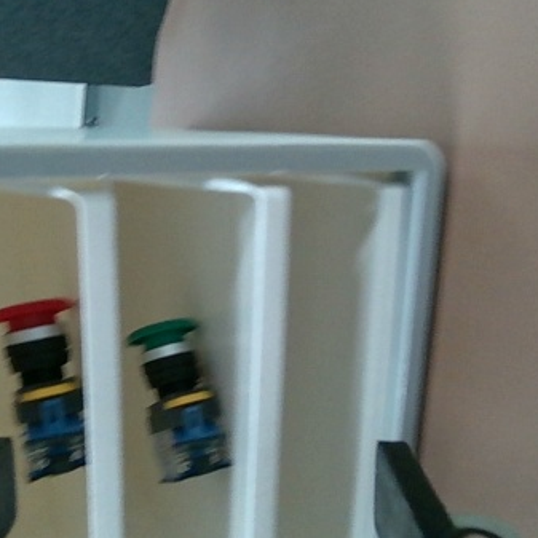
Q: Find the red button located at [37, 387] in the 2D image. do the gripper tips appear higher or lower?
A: Lower.
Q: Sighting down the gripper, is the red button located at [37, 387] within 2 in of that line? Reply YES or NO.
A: NO.
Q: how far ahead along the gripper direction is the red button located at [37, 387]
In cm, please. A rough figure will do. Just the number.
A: 15
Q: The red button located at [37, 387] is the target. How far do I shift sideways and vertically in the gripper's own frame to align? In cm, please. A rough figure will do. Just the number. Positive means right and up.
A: [-9, -3]
